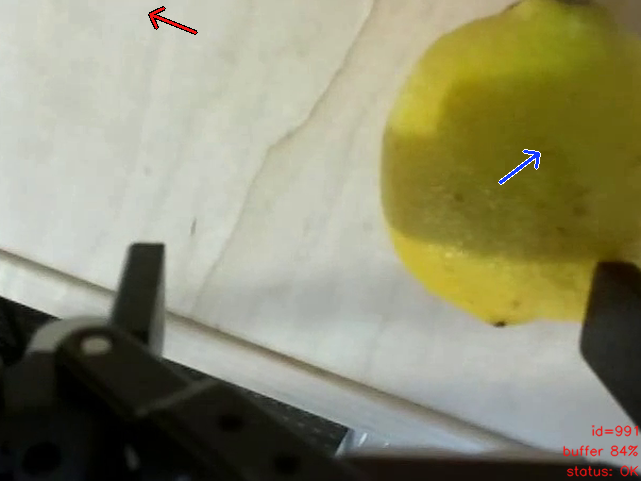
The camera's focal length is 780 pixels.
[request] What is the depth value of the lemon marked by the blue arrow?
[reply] The lemon marked by the blue arrow sits about 6.4 inches away.
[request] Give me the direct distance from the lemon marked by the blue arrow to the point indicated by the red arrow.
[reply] My estimate is 4.5 inches.
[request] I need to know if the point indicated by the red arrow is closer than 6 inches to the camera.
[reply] no
